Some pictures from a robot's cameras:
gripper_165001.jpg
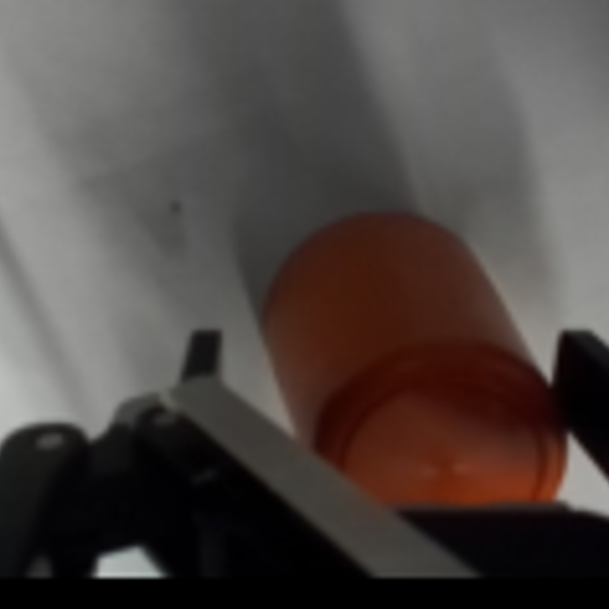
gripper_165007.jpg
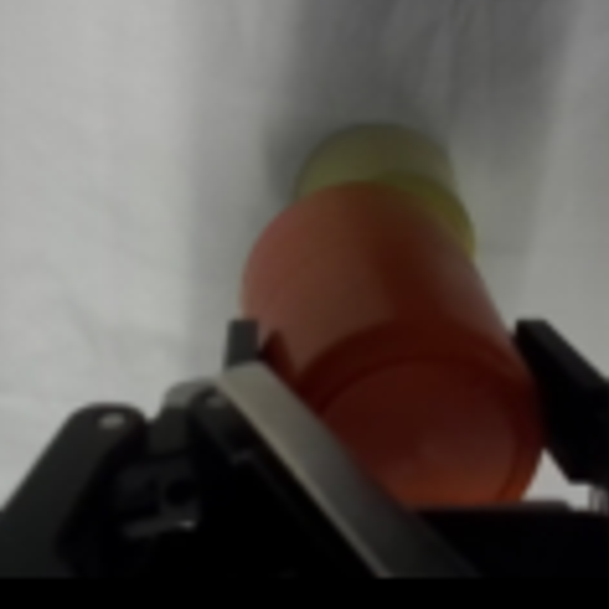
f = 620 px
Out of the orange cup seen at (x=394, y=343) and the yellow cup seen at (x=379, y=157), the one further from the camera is the yellow cup.
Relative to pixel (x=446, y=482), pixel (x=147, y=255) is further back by 0.178 meters.
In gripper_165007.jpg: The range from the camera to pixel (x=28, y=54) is 0.280 meters.
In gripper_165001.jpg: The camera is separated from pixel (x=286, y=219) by 0.202 meters.
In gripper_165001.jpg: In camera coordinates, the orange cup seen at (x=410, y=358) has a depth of 0.136 meters.
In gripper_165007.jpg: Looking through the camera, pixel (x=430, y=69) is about 0.283 meters away.
